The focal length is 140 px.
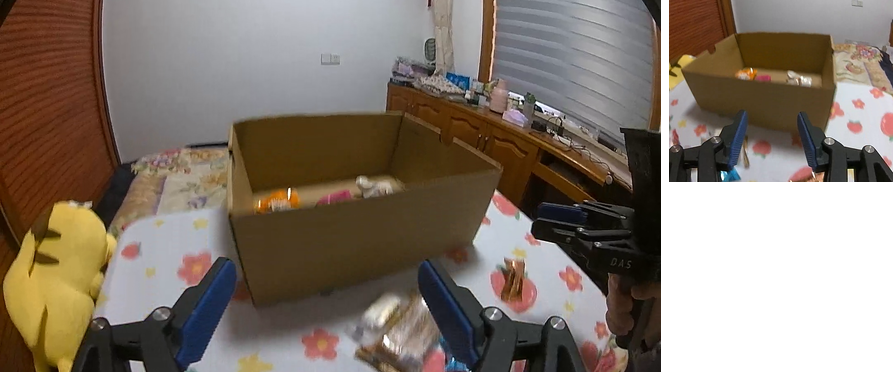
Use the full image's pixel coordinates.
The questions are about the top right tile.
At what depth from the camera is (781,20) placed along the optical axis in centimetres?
193.9

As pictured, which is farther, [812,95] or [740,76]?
[740,76]

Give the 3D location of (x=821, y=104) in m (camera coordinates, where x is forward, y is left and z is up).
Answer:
(0.189, -0.056, -0.019)

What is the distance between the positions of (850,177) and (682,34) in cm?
110.8

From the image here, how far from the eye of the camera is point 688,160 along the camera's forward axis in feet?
0.205

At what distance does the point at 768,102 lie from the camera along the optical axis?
21.6 cm

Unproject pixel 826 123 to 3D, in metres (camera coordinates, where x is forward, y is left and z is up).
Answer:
(0.214, -0.074, -0.054)

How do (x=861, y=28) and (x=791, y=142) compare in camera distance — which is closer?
(x=791, y=142)

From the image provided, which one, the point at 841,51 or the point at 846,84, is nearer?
the point at 846,84

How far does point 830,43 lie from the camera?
301 millimetres

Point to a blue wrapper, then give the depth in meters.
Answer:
[730,176], 0.185 meters

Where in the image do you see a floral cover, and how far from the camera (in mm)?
[862,61], 998 mm

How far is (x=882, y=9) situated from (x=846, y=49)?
1.185 meters

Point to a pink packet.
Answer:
[763, 77]

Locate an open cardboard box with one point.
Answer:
[762, 100]

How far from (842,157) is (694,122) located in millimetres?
328

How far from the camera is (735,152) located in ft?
0.264

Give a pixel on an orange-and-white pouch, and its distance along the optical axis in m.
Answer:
(745, 73), 0.411 m

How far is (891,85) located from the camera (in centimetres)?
71.8

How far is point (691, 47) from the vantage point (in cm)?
84.0

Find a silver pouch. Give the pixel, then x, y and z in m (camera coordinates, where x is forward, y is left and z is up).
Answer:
(798,79), at (0.369, -0.047, 0.029)

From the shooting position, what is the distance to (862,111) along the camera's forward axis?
0.281 meters

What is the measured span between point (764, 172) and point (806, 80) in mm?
263
